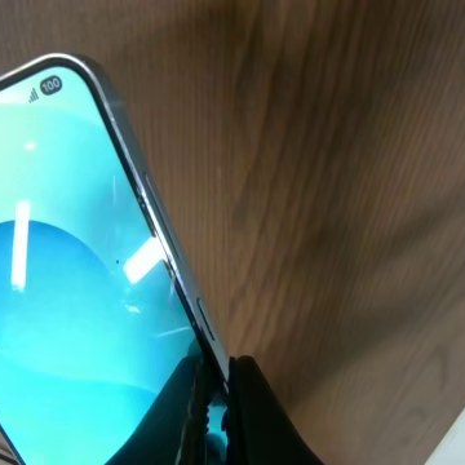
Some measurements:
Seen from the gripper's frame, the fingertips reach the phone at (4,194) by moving 41 mm left, 42 mm up and 9 mm forward.
